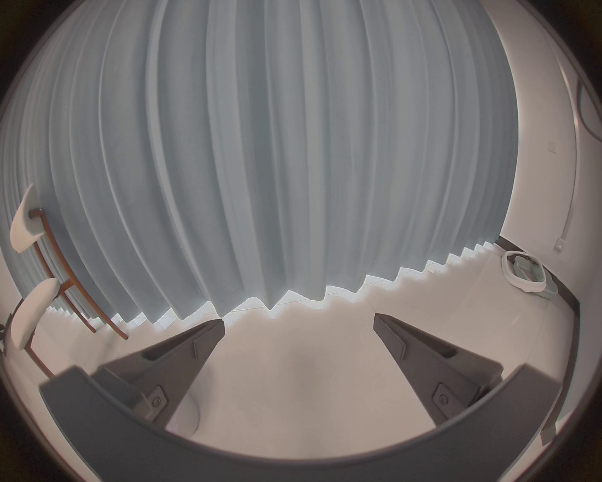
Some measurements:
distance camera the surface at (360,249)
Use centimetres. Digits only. 59.1
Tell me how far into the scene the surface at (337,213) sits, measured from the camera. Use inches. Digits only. 21.4
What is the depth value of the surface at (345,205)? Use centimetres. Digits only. 53.2
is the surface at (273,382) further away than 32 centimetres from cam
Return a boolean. true
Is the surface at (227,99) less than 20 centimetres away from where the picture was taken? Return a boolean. false
